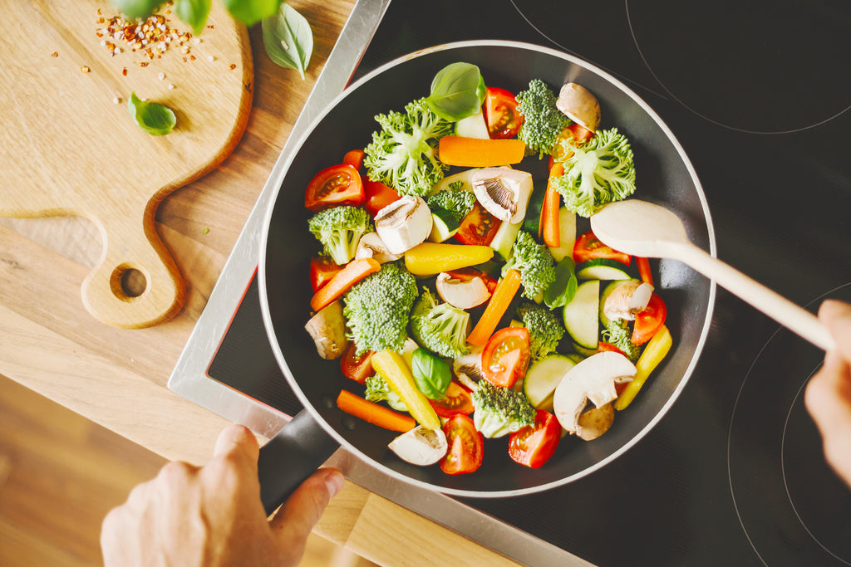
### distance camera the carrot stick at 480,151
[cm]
about 36.1 cm

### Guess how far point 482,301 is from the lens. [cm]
about 36.3 cm

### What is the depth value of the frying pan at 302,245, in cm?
about 35.6 cm

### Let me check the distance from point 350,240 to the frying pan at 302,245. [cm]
about 2.9 cm

